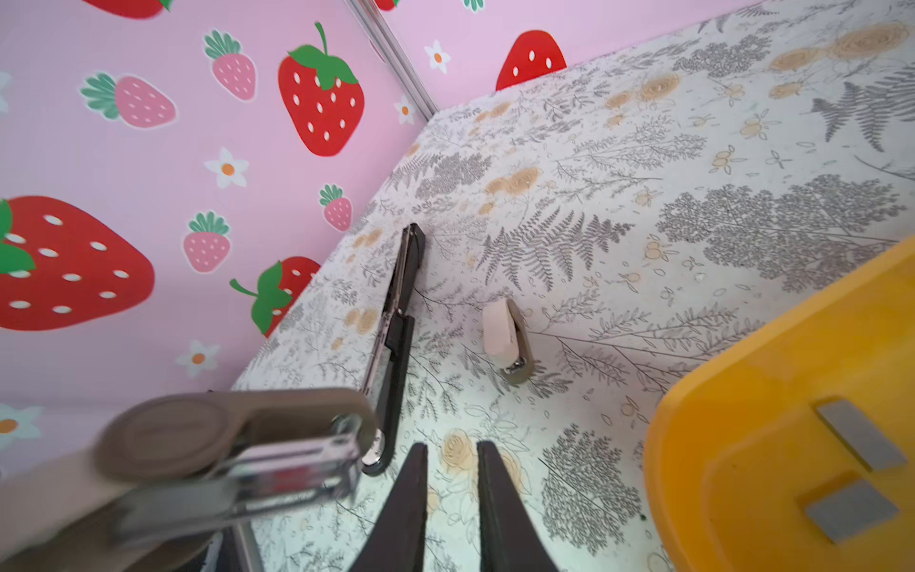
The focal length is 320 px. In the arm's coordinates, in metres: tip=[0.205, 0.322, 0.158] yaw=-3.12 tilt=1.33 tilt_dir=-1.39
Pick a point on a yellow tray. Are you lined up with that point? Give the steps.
Yellow tray: at (741, 449)
Going straight down, the gripper lands at: (591, 543)
Gap right in the image ≈ 0.088 m
Gap up in the image ≈ 0.027 m
Image right, in the arm's axes = (cos(yaw), sin(yaw)) = (cos(-3.12), sin(-3.12)) = (-1.000, -0.022)
Image up, in the arm's axes = (-sin(yaw), cos(yaw)) = (0.022, -1.000)
Move = gap right × image right + gap up × image up = 0.088 × (-1.000, -0.022) + 0.027 × (0.022, -1.000) = (-0.087, -0.029) m
Target = tip + move = (0.205, 0.322) + (-0.087, -0.029) = (0.118, 0.293) m
Distance to move = √((-0.087)² + (-0.029)²) = 0.092 m
Lined up (within 0.02 m)? 0.092 ≥ 0.02, so no
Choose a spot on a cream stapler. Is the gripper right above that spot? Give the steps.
Cream stapler: at (506, 346)
Going straight down, the gripper lands at: (591, 543)
Gap right in the image ≈ -0.016 m
Gap up in the image ≈ 0.104 m
Image right, in the arm's axes = (cos(yaw), sin(yaw)) = (cos(-3.12), sin(-3.12)) = (-1.000, -0.022)
Image up, in the arm's axes = (-sin(yaw), cos(yaw)) = (0.022, -1.000)
Move = gap right × image right + gap up × image up = -0.016 × (-1.000, -0.022) + 0.104 × (0.022, -1.000) = (0.018, -0.104) m
Target = tip + move = (0.205, 0.322) + (0.018, -0.104) = (0.223, 0.218) m
Distance to move = √(0.018² + (-0.104)²) = 0.106 m
Lined up (within 0.02 m)? 0.106 ≥ 0.02, so no
